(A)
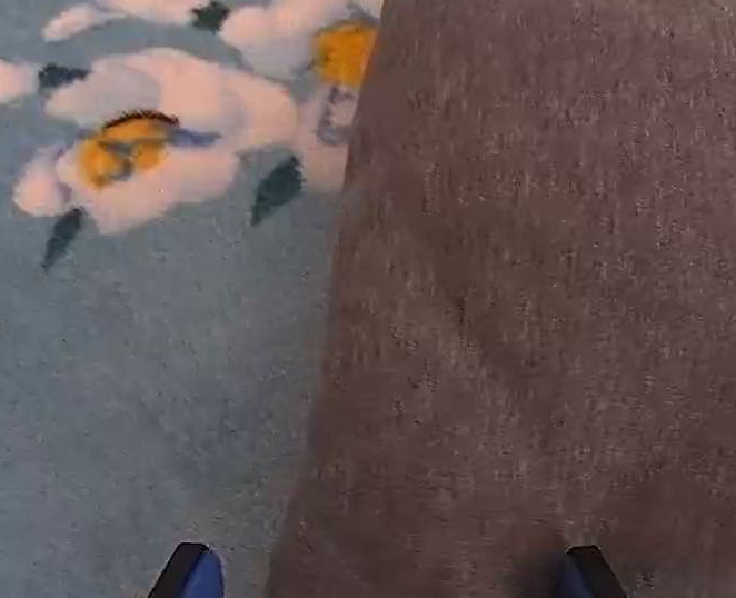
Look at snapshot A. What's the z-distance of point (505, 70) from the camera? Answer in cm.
14.3 centimetres

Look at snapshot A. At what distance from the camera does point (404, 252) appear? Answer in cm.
13.5 centimetres

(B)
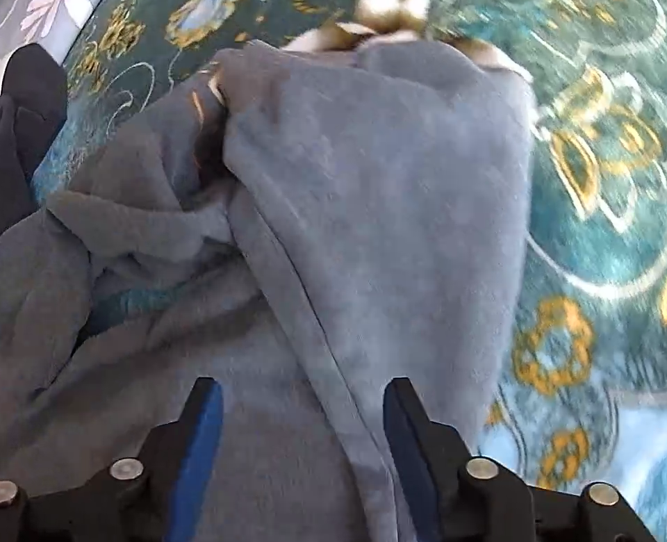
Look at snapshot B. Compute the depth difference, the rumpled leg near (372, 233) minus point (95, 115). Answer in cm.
-15.7 centimetres

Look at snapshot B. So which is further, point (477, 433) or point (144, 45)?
point (144, 45)

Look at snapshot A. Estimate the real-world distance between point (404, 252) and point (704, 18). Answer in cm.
9.9 centimetres

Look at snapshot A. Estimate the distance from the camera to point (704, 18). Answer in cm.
14.6 centimetres

